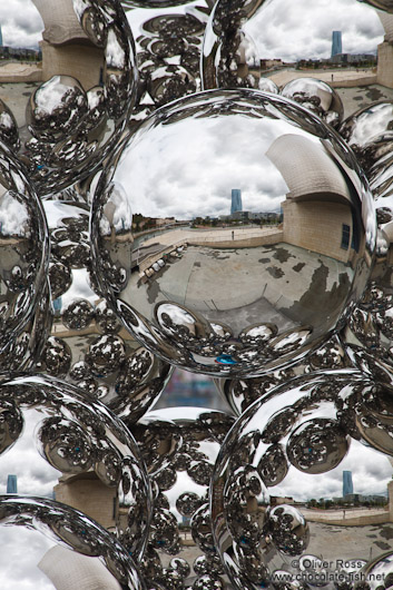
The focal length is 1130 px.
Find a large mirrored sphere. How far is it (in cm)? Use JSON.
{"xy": [232, 232], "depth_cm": 387.2}
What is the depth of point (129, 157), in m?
4.051
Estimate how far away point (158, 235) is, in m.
3.913
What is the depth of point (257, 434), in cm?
430.2
